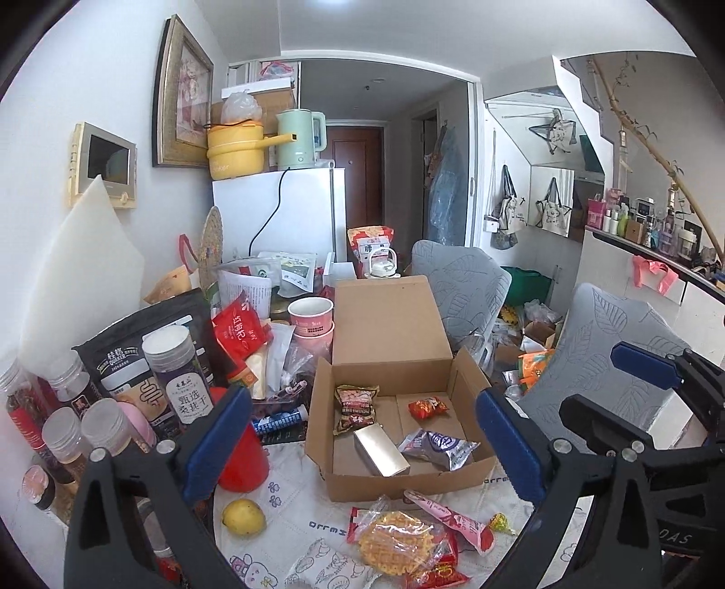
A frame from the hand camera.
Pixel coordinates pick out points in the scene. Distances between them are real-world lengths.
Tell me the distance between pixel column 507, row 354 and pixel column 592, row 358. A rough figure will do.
The direct distance between pixel column 507, row 354 and pixel column 592, row 358 works out to 1.0 m.
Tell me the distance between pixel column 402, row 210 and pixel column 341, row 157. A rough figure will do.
The direct distance between pixel column 402, row 210 and pixel column 341, row 157 works out to 1.2 m.
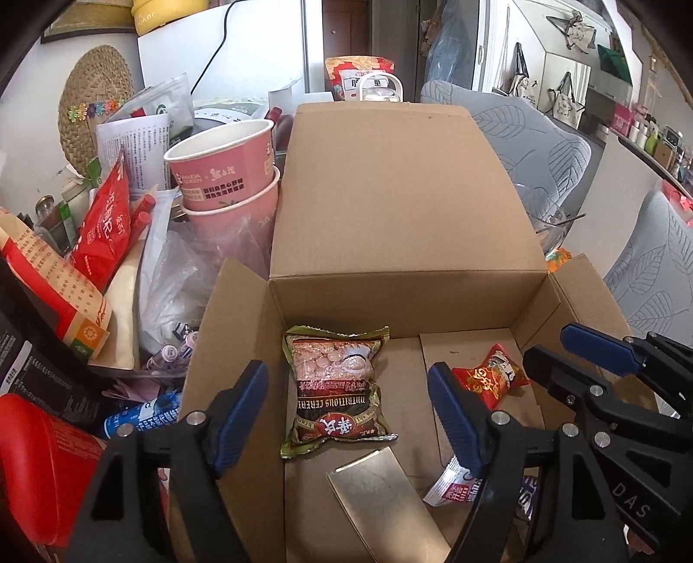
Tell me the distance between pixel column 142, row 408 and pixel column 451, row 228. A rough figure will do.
The direct distance between pixel column 142, row 408 and pixel column 451, row 228 works out to 0.3 m.
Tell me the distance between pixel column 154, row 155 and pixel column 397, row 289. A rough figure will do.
The direct distance between pixel column 154, row 155 and pixel column 397, row 289 works out to 0.3 m.
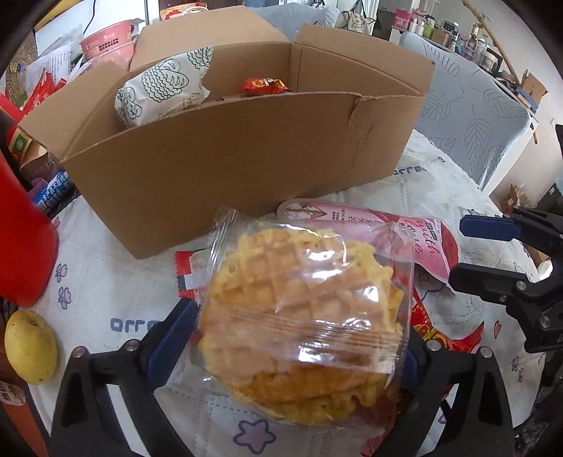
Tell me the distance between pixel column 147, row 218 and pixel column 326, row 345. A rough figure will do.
The direct distance between pixel column 147, row 218 and pixel column 326, row 345 works out to 0.1 m.
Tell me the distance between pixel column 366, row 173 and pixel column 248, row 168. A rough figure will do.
The direct distance between pixel column 366, row 173 and pixel column 248, row 168 works out to 0.1 m.
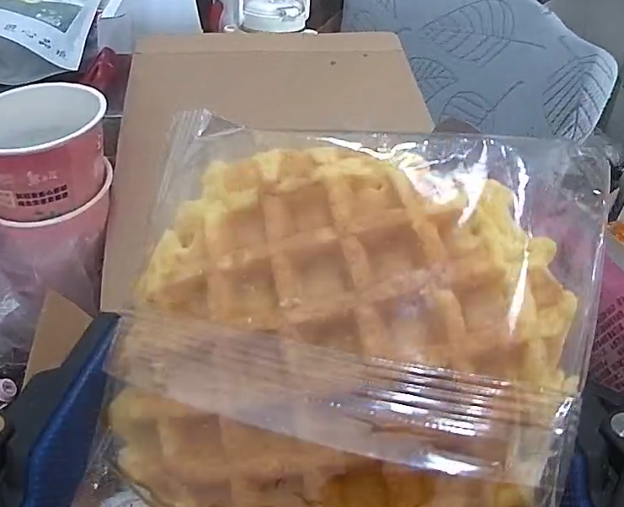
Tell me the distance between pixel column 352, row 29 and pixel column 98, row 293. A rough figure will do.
The direct distance between pixel column 352, row 29 and pixel column 98, row 293 works out to 0.6 m.
